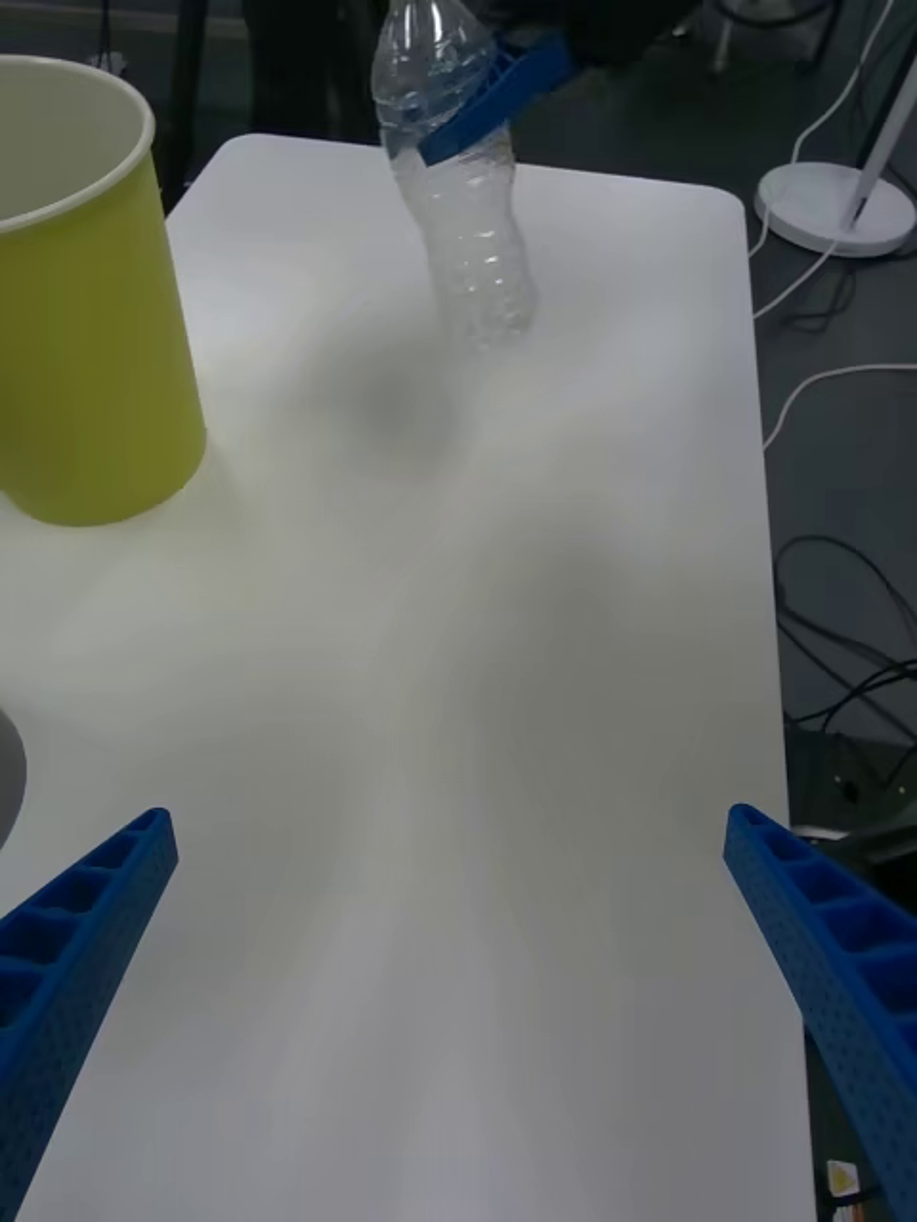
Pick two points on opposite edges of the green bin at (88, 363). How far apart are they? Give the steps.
Physical size: about 27.8 cm
Edges: (103, 73), (103, 526)
Size in the image = 526 - 73 = 453 px
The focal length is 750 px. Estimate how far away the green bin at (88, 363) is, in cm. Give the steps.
Distance = focal length * physical size / size in the image = 750 * 27.8 / 453 = 46.0 cm
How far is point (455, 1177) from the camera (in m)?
0.34
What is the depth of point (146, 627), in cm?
49.7
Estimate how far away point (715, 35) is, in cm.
294.3
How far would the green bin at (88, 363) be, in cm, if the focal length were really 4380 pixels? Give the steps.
Distance = focal length * physical size / size in the image = 4380 * 27.8 / 453 = 268.8 cm
